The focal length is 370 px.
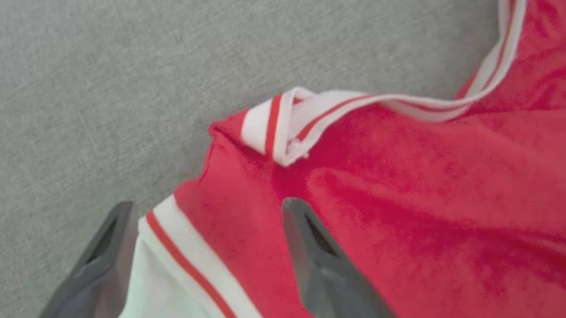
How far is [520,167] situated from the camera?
0.151 m

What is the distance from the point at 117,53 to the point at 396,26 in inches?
5.41

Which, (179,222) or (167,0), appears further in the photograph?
(167,0)

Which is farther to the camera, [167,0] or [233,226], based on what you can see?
[167,0]

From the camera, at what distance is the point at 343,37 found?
0.181m

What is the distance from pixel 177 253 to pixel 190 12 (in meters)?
0.121

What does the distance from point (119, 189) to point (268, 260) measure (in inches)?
2.92

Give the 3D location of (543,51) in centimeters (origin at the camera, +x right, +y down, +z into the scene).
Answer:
(11.0, -4.6, 17.2)

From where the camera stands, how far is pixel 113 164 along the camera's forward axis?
6.21 inches

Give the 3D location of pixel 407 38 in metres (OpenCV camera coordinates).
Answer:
(0.058, -0.057, 0.183)

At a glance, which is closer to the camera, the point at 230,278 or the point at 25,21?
the point at 230,278

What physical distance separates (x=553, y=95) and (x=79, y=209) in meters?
0.209

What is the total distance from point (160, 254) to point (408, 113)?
11.6cm

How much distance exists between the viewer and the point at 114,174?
0.157 metres

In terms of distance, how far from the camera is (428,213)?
0.482 feet

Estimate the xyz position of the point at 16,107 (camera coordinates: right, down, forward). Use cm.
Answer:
(-13.3, -2.6, 16.1)

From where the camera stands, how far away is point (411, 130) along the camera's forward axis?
15.7 cm

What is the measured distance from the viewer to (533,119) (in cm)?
16.1

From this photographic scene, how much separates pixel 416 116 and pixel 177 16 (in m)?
0.122

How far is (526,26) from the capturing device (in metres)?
0.173

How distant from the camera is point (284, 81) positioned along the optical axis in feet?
0.569
